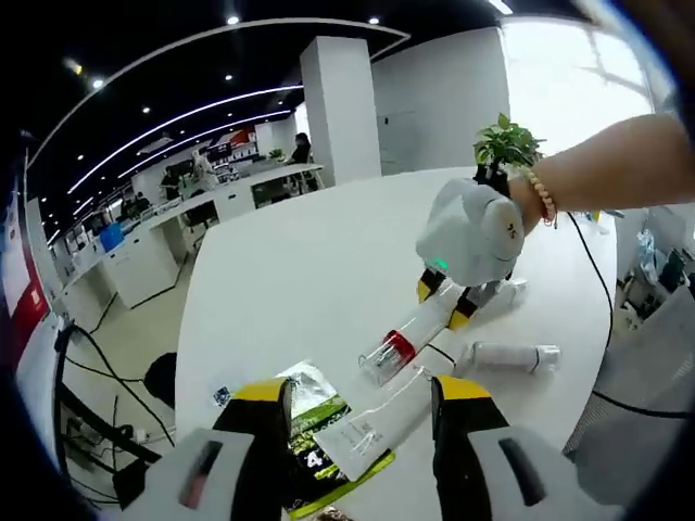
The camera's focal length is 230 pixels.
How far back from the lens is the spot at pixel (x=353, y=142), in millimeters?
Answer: 2465 millimeters
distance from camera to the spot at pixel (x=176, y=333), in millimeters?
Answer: 1351 millimeters
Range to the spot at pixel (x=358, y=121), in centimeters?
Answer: 234.8 centimeters
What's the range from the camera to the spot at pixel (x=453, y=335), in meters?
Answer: 0.238 meters
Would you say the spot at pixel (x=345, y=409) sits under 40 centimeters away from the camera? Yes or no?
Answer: yes
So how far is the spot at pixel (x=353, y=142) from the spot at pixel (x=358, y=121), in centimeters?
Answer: 30.2 centimeters
